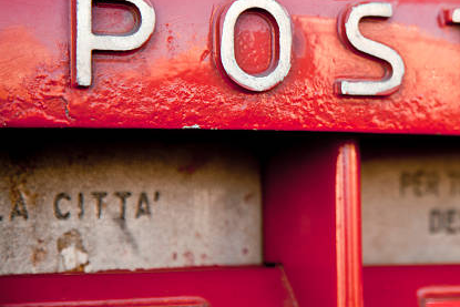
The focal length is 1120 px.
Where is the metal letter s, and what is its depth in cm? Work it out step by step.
Location: (371, 51)
Edge pixels: (364, 3), (377, 94)
Size in the image = √((377 - 364)² + (94 - 3)²) = 92 px
Real size ≈ 4.7 cm
Distance from the camera = focal length × real size / size in the image = 1120 × 4.7 / 92 = 57.2 cm
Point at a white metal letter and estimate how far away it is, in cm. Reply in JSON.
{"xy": [104, 40], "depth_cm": 53.3}
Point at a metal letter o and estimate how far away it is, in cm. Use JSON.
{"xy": [231, 42], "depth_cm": 55.1}
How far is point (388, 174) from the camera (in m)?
0.67
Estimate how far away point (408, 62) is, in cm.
58.3
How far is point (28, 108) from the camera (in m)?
0.53
